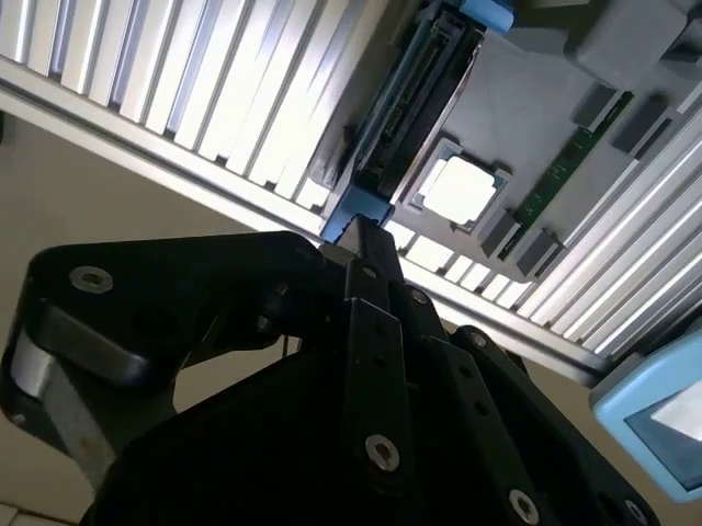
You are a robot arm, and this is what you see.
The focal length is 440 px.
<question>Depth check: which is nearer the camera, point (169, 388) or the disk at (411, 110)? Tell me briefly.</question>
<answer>Comparing point (169, 388) with the disk at (411, 110), the nearer to the camera is point (169, 388).</answer>
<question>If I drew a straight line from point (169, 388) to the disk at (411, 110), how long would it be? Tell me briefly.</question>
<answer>A string stretched from point (169, 388) to the disk at (411, 110) would measure 4.9 inches.</answer>
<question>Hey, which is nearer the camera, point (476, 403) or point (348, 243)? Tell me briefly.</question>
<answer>Between point (476, 403) and point (348, 243), the one closer to the camera is point (476, 403).</answer>
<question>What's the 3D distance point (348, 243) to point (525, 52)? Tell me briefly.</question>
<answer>The 3D distance between point (348, 243) and point (525, 52) comes to 8.4 inches.</answer>
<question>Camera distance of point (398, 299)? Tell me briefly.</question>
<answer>The camera is separated from point (398, 299) by 4.8 inches.</answer>
